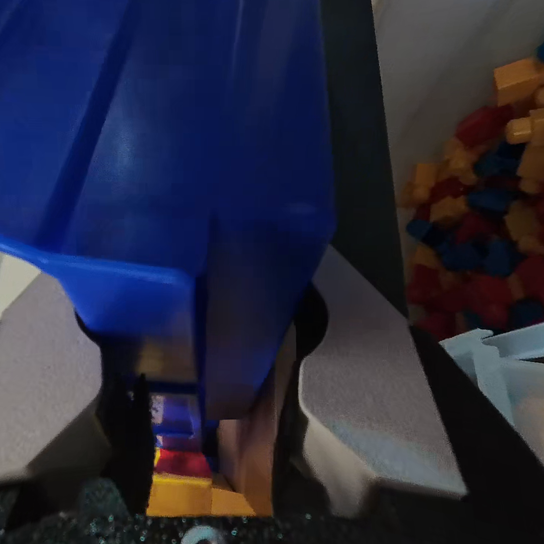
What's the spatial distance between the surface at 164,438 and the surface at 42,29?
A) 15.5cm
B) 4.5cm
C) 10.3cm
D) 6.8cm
A
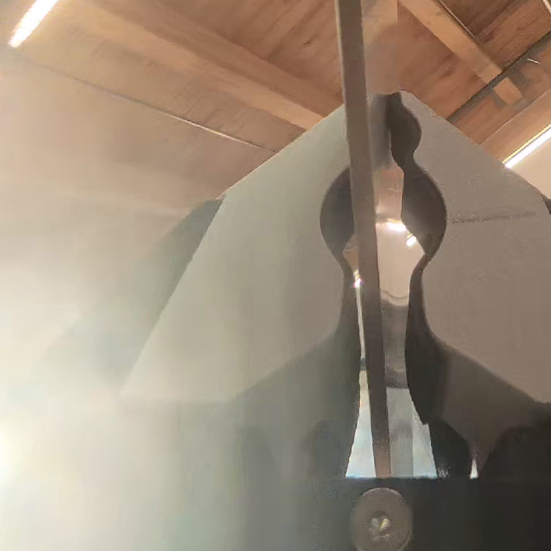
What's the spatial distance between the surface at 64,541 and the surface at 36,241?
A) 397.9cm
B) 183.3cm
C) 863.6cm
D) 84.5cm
A
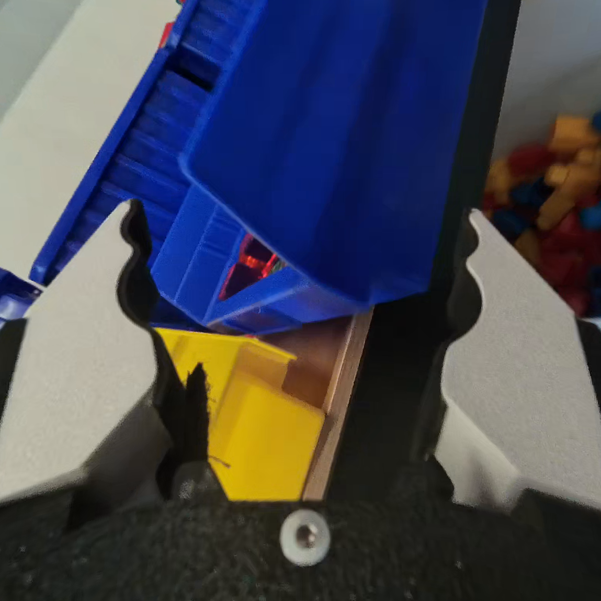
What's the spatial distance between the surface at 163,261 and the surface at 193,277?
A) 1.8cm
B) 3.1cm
B
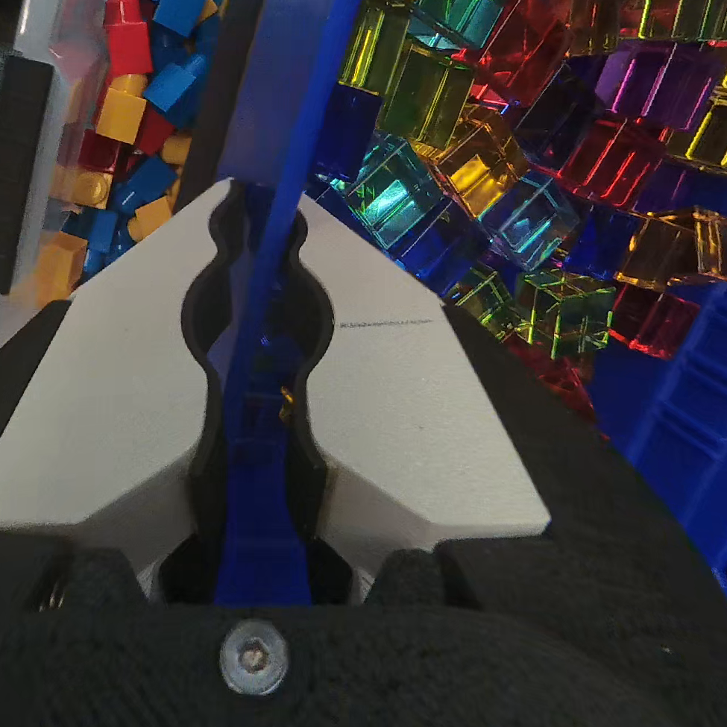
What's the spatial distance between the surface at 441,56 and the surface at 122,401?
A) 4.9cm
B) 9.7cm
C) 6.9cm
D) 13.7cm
D
